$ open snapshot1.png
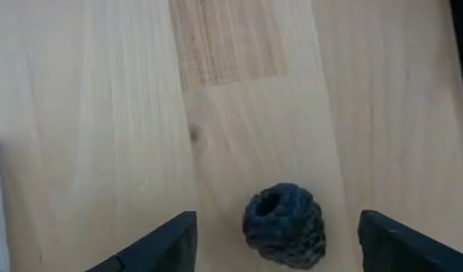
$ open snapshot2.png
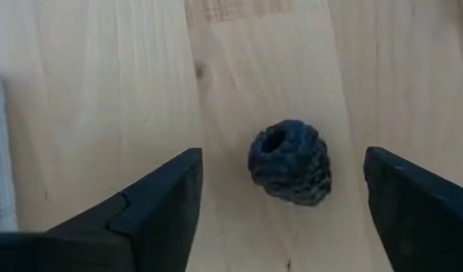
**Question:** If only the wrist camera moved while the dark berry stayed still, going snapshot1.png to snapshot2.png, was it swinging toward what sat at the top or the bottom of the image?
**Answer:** The bottom

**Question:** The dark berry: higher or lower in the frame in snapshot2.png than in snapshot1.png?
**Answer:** Higher

